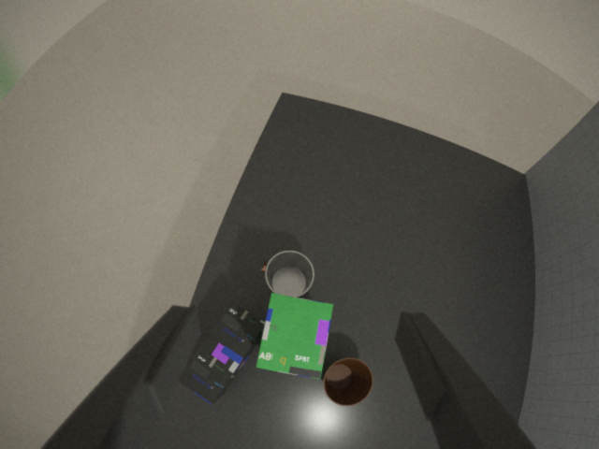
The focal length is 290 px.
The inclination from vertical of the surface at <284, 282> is 90 degrees.
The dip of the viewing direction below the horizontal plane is 67 degrees.
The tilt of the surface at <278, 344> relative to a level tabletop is 0 degrees.
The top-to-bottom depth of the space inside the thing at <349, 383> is 10 centimeters.
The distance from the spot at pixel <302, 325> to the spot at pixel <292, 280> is 26 centimeters.
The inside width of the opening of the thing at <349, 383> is 9 centimeters.
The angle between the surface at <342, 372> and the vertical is 90 degrees.
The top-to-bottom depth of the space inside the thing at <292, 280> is 9 centimeters.
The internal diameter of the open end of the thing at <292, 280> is 9 centimeters.
